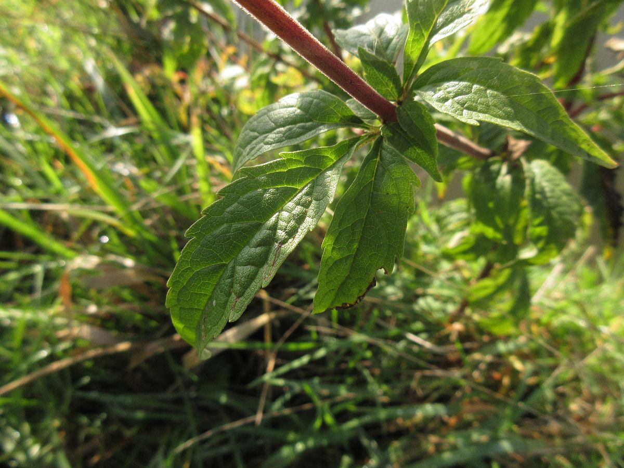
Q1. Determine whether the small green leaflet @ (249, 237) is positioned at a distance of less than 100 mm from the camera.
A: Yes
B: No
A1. B

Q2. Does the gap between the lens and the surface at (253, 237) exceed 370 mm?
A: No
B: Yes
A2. A

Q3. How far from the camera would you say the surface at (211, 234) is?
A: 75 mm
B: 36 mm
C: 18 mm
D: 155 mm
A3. D

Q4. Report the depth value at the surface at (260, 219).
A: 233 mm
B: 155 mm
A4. B

